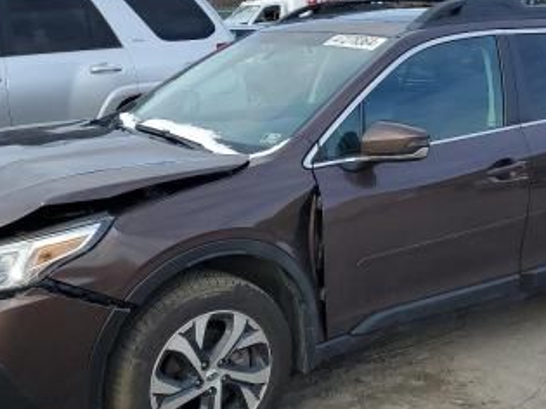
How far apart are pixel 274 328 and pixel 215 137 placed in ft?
2.99

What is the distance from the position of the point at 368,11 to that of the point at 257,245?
1.82 metres

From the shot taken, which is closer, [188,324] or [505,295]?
[188,324]

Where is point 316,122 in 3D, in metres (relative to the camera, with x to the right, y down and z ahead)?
(0.18, -0.34, 3.73)

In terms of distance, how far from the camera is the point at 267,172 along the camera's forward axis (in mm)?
3546

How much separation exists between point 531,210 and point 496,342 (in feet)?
2.92

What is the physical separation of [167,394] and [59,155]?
1114 mm

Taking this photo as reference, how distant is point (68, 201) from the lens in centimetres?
313

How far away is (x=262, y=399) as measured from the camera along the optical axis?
356 cm

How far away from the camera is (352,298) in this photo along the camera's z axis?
3759 millimetres

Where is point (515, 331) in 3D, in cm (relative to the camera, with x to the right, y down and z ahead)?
(138, 72, 499)

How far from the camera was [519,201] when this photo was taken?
4.26 m

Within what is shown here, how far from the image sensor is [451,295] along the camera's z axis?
13.5 feet

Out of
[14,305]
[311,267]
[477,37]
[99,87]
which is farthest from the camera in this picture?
[99,87]

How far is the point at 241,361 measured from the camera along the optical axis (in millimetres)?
3504

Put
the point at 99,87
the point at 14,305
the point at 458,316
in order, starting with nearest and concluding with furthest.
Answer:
the point at 14,305 < the point at 458,316 < the point at 99,87

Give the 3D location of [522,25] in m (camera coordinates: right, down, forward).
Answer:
(1.24, -0.89, 4.45)

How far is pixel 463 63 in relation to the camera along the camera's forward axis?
423 cm

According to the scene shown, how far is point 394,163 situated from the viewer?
3.84 meters

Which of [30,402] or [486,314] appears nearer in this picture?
[30,402]

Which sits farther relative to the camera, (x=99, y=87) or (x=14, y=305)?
(x=99, y=87)

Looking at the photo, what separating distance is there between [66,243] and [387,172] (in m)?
1.43

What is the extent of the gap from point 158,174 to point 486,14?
6.44 feet
